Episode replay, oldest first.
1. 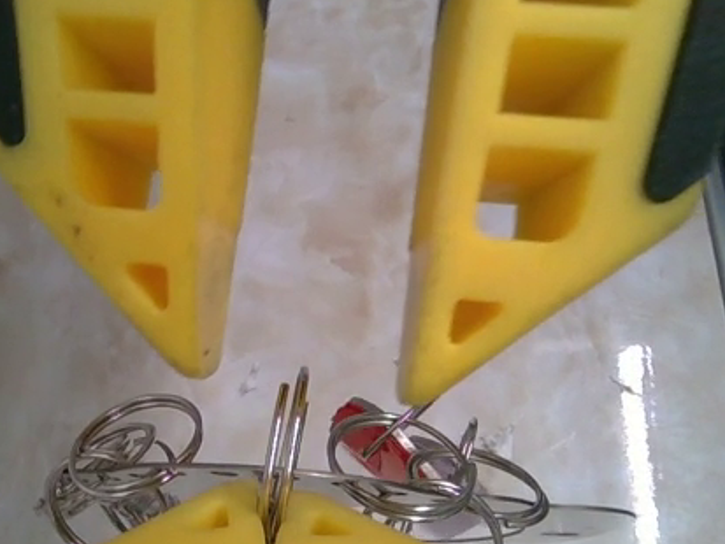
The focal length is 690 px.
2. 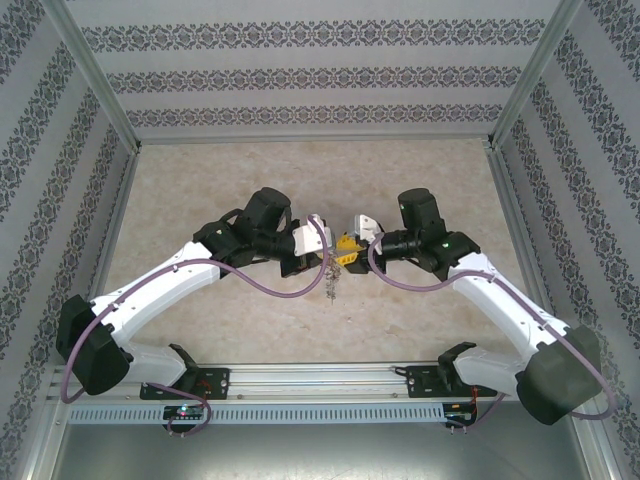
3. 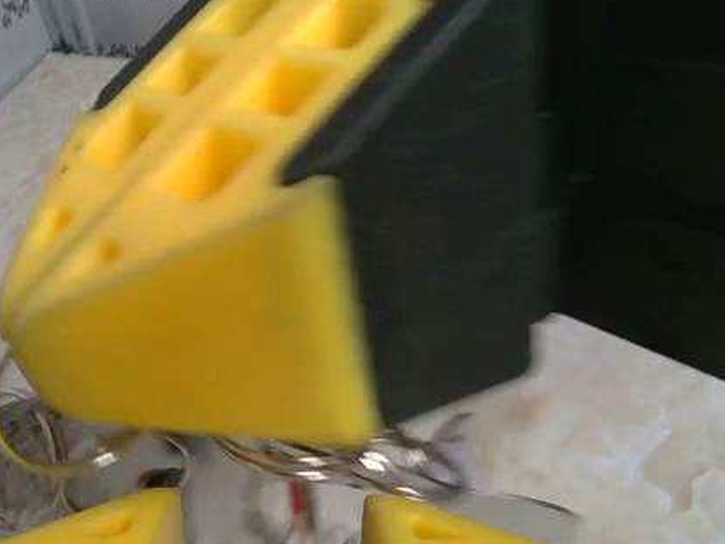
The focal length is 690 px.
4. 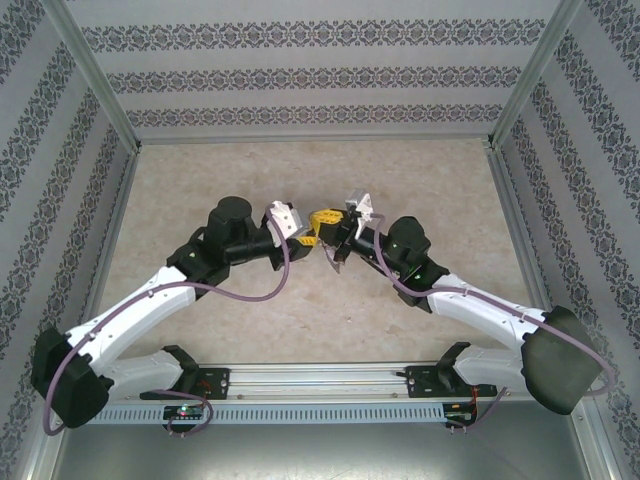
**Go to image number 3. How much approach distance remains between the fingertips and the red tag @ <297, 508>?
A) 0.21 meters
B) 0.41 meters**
A

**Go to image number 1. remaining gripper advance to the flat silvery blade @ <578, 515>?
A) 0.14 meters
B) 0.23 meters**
A

